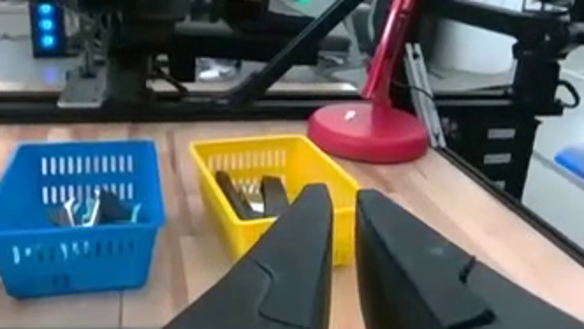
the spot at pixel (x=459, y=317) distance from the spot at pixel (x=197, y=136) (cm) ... 62.9
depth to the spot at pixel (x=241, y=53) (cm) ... 97.9
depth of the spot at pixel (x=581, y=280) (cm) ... 45.9
